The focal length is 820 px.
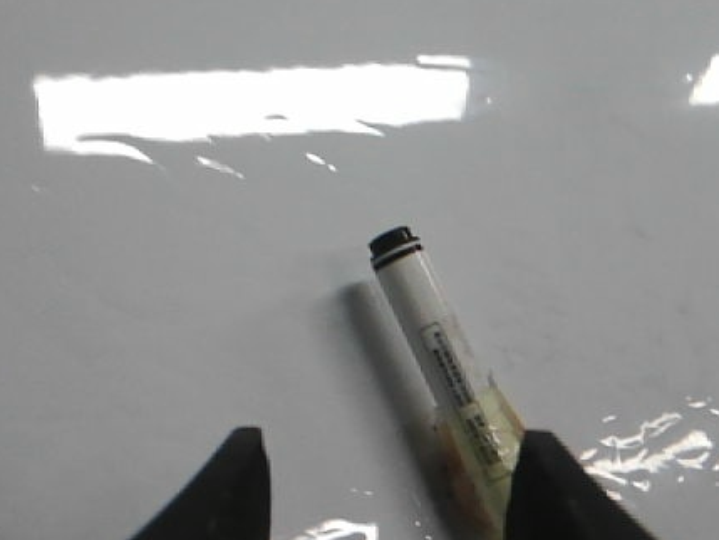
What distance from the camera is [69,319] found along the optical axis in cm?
21.0

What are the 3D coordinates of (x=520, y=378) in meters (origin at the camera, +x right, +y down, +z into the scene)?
(0.050, 0.033, 0.254)

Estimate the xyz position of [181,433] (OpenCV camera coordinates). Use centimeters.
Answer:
(-4.4, 4.1, 21.1)

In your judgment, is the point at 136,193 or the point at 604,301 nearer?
the point at 136,193

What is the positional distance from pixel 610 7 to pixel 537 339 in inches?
5.57

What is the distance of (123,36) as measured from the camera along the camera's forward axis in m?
0.240

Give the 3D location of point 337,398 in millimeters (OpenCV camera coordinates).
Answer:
(-6, 35, 228)

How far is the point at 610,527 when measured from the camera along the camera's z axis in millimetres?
87

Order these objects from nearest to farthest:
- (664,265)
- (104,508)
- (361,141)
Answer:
(104,508) < (361,141) < (664,265)

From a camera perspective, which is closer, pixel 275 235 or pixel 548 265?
pixel 275 235

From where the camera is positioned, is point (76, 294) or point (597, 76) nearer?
point (76, 294)

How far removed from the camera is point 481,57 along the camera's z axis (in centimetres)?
28.5

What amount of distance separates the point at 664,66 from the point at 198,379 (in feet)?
0.715

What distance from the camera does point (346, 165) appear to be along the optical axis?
0.253 metres

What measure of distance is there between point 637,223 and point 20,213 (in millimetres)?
200

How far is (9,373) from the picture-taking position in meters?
0.202

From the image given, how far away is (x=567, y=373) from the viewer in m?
0.261

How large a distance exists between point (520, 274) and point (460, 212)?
2.8cm

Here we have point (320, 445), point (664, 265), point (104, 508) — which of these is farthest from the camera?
point (664, 265)

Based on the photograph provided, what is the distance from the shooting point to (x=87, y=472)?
201 mm

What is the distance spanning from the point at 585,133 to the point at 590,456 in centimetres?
11.4

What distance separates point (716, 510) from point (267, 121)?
190 mm

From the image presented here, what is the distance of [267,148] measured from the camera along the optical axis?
245mm
